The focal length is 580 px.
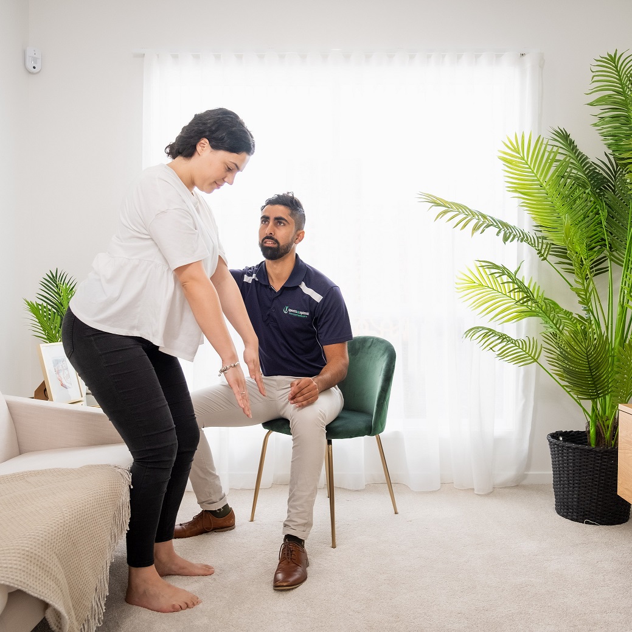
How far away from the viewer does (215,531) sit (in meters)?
2.39

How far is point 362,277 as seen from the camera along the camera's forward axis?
307 centimetres

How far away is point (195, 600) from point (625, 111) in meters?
2.63

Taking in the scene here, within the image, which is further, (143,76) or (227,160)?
(143,76)

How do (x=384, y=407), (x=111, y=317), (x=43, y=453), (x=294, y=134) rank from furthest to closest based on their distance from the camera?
(x=294, y=134) > (x=384, y=407) > (x=43, y=453) > (x=111, y=317)

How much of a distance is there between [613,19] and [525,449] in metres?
2.34

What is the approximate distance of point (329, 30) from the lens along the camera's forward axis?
10.2 feet

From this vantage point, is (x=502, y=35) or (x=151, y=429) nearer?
(x=151, y=429)

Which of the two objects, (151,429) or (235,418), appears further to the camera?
(235,418)

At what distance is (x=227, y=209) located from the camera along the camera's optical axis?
3.03 m

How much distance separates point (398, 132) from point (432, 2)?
735 mm

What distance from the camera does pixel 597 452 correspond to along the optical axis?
8.30 feet

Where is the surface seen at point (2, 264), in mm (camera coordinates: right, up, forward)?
(-1591, 260, 2932)

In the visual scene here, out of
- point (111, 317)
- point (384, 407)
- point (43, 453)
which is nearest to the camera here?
point (111, 317)

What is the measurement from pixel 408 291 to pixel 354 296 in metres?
0.28

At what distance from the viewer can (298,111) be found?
10.0 feet

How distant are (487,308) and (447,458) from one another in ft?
2.97

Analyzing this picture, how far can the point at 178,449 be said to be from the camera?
1.81m

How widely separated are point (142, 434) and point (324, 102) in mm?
2126

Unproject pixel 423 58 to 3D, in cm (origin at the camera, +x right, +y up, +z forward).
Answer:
(57, 135, 304)

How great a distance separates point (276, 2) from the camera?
310 centimetres

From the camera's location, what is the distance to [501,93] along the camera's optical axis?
3.05m

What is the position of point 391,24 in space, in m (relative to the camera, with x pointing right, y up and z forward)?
(0.40, 1.56, 3.10)
